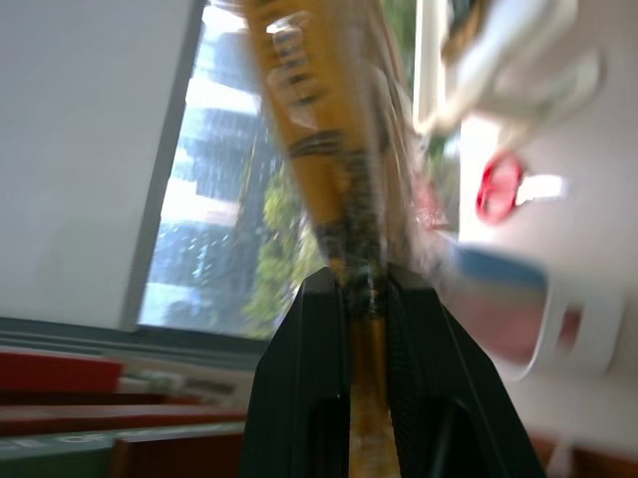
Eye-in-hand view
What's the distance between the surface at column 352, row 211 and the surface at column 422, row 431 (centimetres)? Measured point to point, the surface at column 352, row 211 and the surface at column 422, row 431 are 4.3 cm apart.
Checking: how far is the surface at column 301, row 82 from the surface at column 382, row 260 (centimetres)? The straight-line distance between the surface at column 301, row 82 and the surface at column 382, row 260 is 4.0 cm.
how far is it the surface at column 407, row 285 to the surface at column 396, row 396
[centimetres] Measured point to point, the surface at column 407, row 285 and the surface at column 396, row 396 are 2.2 cm apart.
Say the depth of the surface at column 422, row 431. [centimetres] The estimated depth of the surface at column 422, row 431 from the camera is 6.4 cm.
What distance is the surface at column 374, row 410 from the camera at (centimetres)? The surface at column 374, row 410 appears at a camera distance of 8.2 cm.
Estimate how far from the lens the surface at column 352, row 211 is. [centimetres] From where the picture was taken, the surface at column 352, row 211 is about 8.2 cm away.
